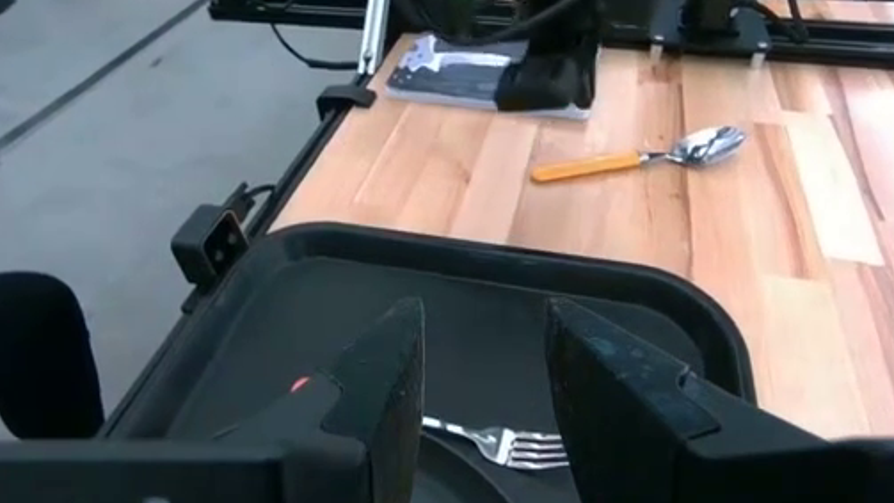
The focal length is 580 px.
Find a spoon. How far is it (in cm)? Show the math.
Pixel: (708, 146)
Opposite edges: (556, 181), (743, 138)
Apparent span = sqrt((743 - 556)**2 + (181 - 138)**2) = 192 px
True span ~ 17.2 cm
Distance from the camera = focal length * true span / apparent span = 580 * 17.2 / 192 = 52.0 cm
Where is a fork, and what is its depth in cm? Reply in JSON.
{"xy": [521, 450], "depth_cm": 32.8}
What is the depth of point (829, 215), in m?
0.460
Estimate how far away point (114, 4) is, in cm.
296.5
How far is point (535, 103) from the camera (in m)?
0.399
